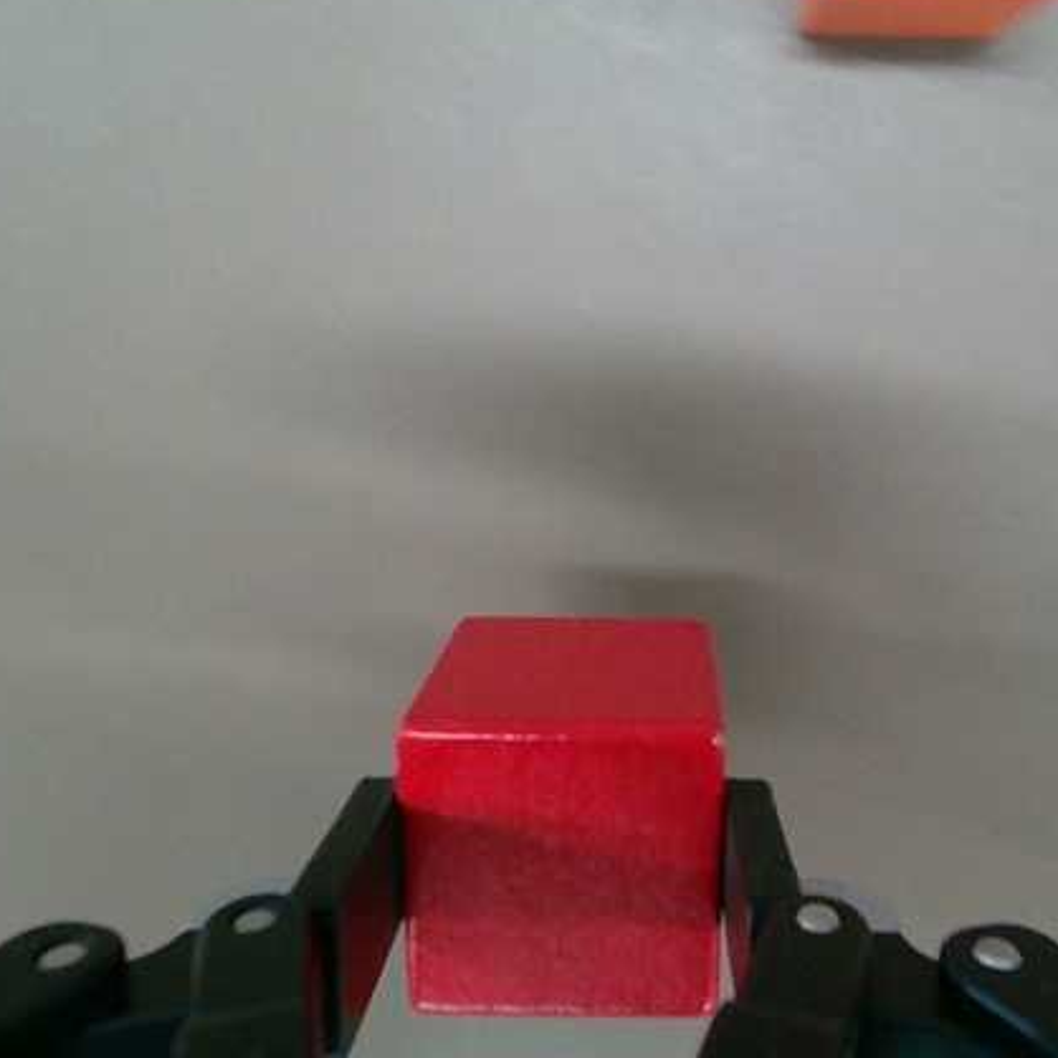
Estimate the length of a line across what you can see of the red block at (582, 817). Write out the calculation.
Physical size ≈ 4.7 cm
Opposite edges: (403, 817), (722, 817)
Apparent size = 722 − 403 = 319 px
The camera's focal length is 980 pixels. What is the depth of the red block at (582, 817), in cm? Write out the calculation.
Distance = focal length × physical size ÷ apparent size = 980 × 4.7 ÷ 319 = 14.4 cm
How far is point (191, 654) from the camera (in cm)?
29.7
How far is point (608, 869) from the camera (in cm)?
14.6
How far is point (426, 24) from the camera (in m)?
0.25
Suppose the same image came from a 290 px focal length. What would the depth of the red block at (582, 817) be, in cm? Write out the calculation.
Distance = focal length × physical size ÷ apparent size = 290 × 4.7 ÷ 319 = 4.3 cm
